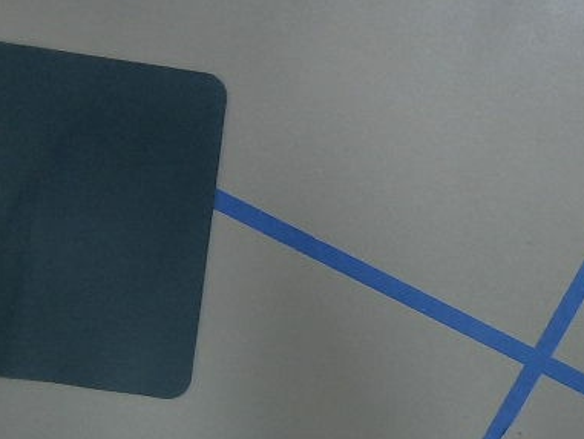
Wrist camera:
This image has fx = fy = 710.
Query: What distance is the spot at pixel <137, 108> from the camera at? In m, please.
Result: 0.352 meters.
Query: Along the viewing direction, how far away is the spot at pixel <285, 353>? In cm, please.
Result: 36.4 centimeters.
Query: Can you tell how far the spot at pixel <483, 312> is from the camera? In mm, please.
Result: 355 millimeters.
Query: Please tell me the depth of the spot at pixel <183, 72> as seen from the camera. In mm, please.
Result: 349 millimeters.
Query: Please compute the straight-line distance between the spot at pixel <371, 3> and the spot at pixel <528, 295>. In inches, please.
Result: 6.5 inches.
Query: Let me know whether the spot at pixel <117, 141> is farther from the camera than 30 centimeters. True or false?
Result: True.
